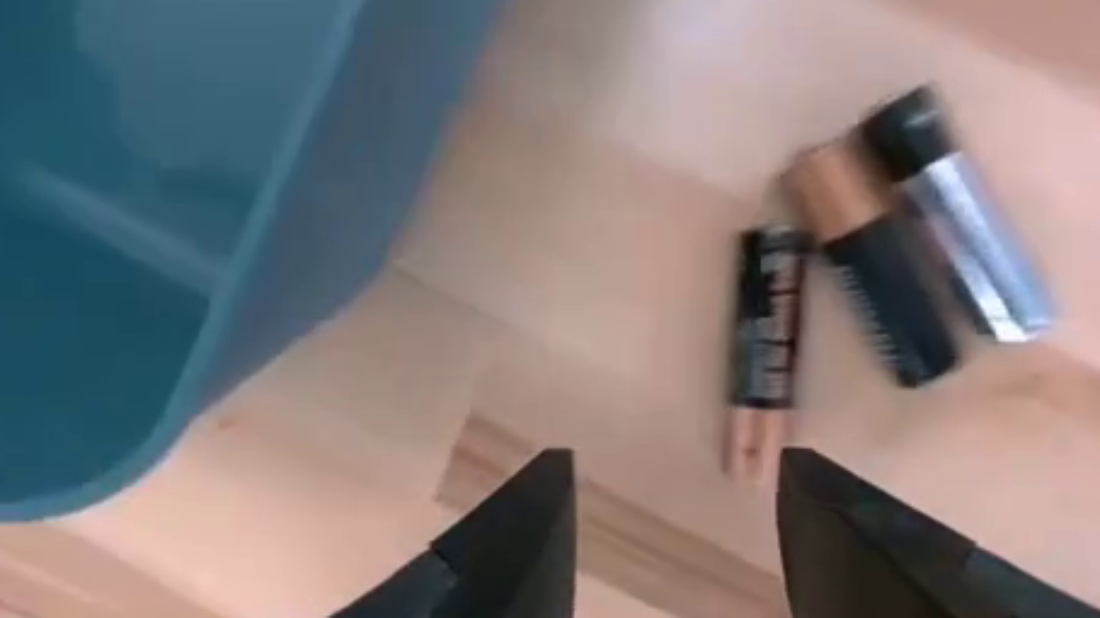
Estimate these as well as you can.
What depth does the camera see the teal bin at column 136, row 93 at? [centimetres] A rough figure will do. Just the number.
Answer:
16
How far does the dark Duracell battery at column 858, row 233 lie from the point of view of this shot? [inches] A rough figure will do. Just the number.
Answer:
6
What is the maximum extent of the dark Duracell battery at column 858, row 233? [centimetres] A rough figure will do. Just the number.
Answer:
5
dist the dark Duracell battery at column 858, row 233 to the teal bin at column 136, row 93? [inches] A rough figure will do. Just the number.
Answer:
6
